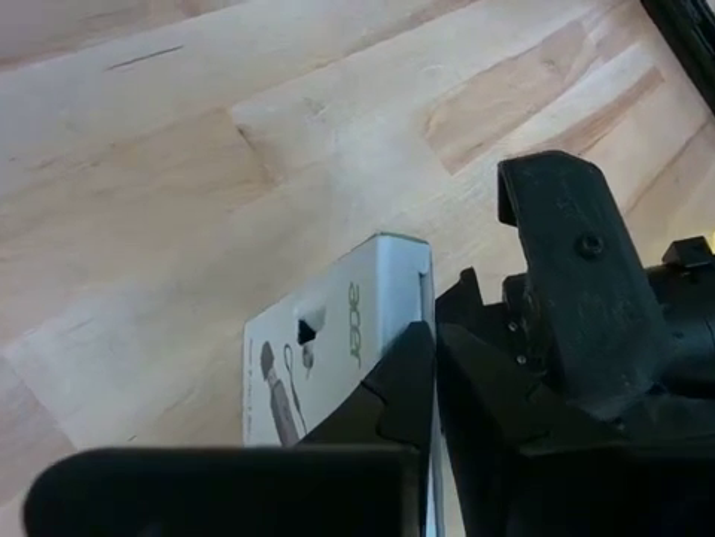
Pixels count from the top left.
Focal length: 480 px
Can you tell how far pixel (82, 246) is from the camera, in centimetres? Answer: 18.7 cm.
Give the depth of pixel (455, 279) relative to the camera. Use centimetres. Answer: 25.5 cm.
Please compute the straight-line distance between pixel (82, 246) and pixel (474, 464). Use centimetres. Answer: 16.6 cm.
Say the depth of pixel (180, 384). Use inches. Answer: 7.4 in.
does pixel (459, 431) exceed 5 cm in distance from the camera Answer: Yes.
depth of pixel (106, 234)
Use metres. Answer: 0.192 m.
